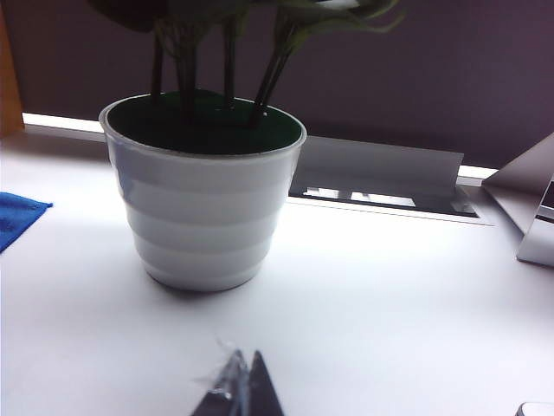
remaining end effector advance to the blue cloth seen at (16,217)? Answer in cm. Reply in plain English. The along-axis distance from the fingertips to the blue cloth seen at (16,217) works out to 28.4 cm.
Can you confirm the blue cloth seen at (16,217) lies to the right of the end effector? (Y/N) N
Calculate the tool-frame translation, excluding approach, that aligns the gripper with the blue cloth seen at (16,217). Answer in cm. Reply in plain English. Aligning the claw with the blue cloth seen at (16,217) in the gripper's own frame takes 26.9 cm left and 12.5 cm down.
